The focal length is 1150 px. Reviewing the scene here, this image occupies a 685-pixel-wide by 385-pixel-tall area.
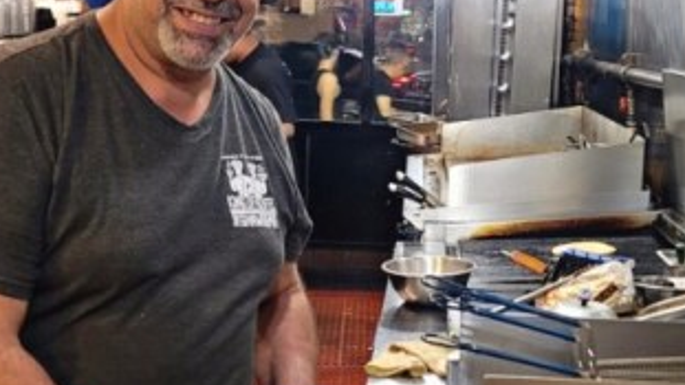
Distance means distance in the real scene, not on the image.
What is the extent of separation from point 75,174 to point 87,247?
0.10 metres

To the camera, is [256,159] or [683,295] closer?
[256,159]

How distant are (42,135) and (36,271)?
191 millimetres

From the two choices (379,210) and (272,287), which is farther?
(379,210)

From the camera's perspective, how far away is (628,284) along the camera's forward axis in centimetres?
309

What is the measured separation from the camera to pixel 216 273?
5.95 feet

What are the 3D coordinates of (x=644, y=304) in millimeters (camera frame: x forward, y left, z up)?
(3073, -821, -306)

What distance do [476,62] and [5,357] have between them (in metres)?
6.59

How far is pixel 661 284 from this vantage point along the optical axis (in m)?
3.19

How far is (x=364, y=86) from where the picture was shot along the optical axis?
837 cm

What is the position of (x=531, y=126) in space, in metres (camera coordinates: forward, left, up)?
(6.23, -1.03, 0.36)

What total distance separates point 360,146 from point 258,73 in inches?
110

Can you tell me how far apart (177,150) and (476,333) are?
1355 millimetres

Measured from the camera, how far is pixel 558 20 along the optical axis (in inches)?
306

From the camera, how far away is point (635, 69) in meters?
5.39

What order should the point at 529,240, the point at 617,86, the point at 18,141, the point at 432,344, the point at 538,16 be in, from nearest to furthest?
the point at 18,141 → the point at 432,344 → the point at 529,240 → the point at 617,86 → the point at 538,16

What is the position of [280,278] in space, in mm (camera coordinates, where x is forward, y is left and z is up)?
(2190, 114, -162)

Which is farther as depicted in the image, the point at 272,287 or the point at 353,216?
the point at 353,216

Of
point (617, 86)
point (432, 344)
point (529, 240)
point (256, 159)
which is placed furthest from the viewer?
point (617, 86)

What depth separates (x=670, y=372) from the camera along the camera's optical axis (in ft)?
7.53

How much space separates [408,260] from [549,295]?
0.59 meters

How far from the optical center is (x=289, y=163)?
2.07 metres
